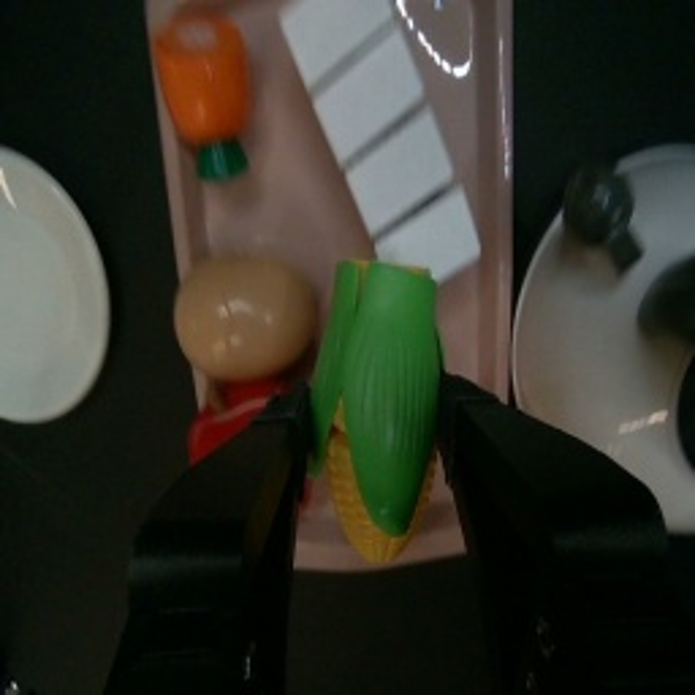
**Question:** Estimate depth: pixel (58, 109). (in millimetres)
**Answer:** About 210 millimetres from the camera.

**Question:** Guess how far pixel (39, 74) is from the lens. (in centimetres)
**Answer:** It's roughly 20.7 centimetres from the lens.

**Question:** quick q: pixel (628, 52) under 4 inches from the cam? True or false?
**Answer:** false

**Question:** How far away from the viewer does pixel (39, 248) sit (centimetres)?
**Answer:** It's roughly 21.5 centimetres from the lens.

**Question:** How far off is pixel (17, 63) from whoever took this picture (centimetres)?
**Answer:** Somewhere near 20.7 centimetres.

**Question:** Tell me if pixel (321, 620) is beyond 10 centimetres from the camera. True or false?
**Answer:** true

